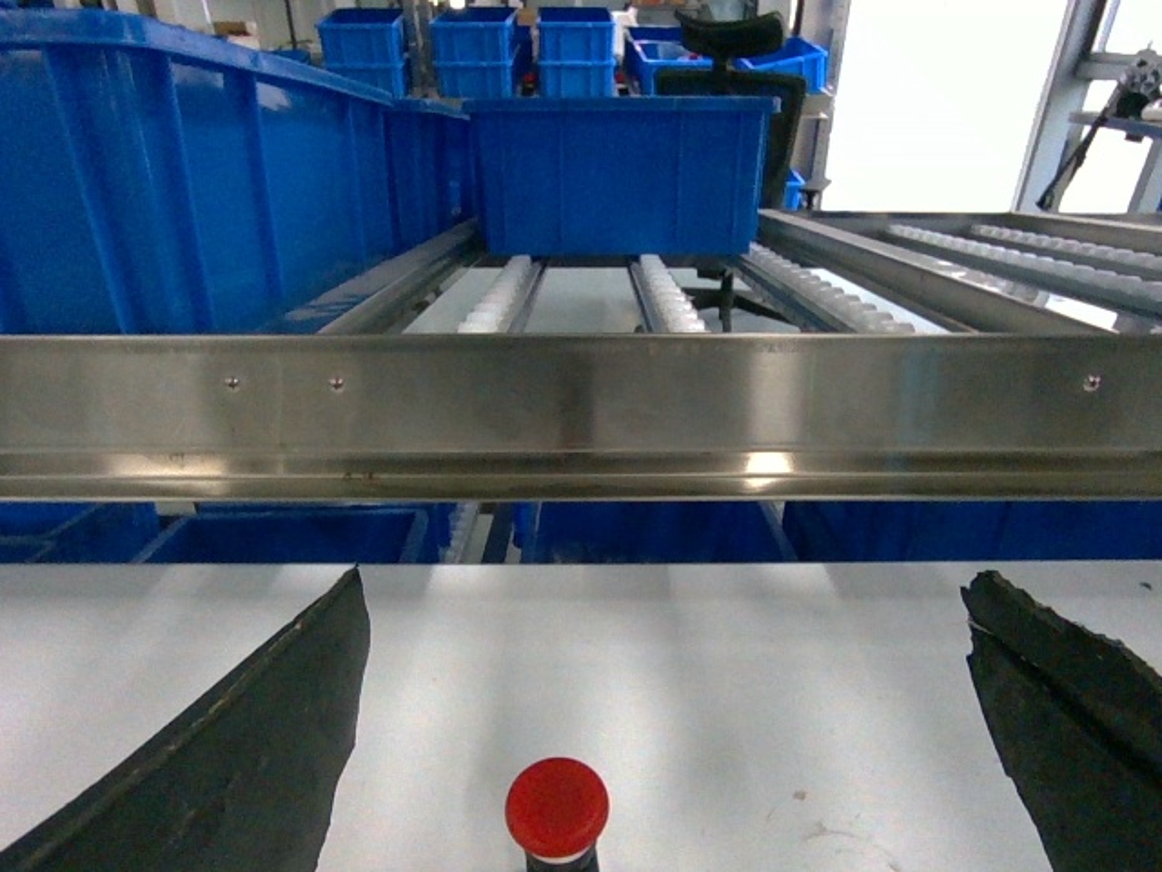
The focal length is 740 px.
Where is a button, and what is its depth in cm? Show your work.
Location: (554, 807)
Edges: (505, 814), (609, 814)
Apparent size = 609 - 505 = 104 px
Real size ≈ 3.7 cm
Depth = focal length · real size / apparent size = 740 · 3.7 / 104 = 26.3 cm
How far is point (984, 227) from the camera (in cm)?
126.8
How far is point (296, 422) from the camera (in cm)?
39.6
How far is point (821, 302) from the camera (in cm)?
64.7
